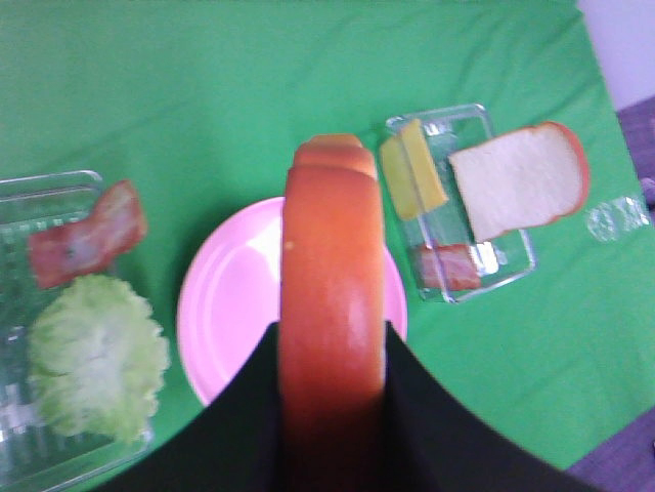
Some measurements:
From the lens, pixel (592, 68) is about 78 centimetres away.
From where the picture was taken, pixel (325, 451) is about 8 centimetres away.
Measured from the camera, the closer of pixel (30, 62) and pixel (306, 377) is pixel (306, 377).
